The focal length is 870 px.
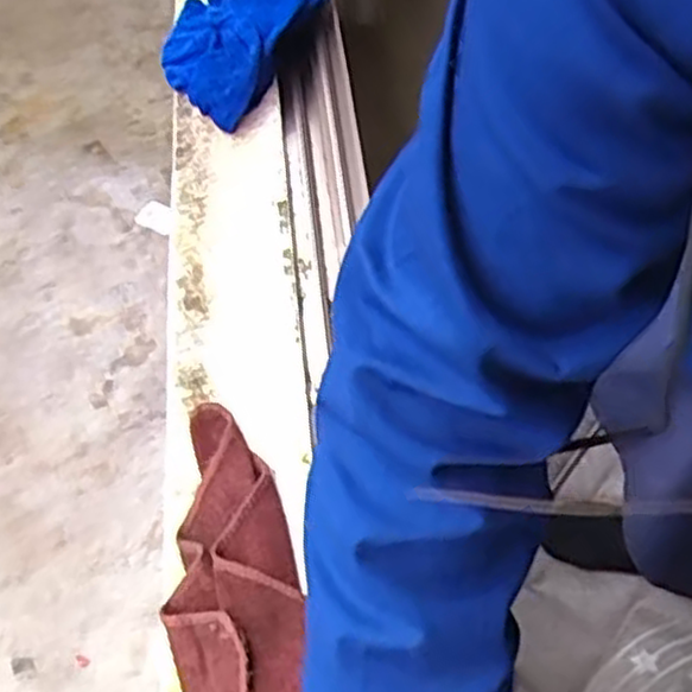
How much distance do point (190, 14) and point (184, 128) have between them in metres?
0.119

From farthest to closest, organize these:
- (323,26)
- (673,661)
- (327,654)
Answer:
1. (673,661)
2. (323,26)
3. (327,654)

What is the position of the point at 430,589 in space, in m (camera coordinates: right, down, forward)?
(0.033, 0.095, 0.350)

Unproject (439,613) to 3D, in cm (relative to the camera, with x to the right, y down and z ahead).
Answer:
(3.7, 10.5, 35.1)

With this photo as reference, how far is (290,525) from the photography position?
588 millimetres

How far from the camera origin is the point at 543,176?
251 millimetres

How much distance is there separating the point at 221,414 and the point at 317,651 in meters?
0.259

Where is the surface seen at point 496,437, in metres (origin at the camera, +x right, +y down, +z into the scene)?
(0.056, 0.033, 0.325)

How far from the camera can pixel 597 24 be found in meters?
0.219

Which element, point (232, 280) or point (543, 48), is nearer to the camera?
point (543, 48)

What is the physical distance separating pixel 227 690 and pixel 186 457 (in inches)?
6.49

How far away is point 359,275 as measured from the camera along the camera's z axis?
0.327 m

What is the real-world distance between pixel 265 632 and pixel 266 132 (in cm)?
45.4

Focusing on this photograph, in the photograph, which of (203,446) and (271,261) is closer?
(203,446)

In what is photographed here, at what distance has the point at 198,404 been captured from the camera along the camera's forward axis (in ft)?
2.093

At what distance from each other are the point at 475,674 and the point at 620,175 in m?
0.217

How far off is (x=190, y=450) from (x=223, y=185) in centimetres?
25.2

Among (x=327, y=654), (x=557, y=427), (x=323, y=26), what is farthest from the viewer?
(x=323, y=26)

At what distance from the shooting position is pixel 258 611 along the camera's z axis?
20.73 inches

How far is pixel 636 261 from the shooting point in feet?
0.879

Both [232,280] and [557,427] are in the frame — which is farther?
[232,280]

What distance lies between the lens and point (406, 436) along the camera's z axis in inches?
12.56

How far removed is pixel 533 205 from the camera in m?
0.262
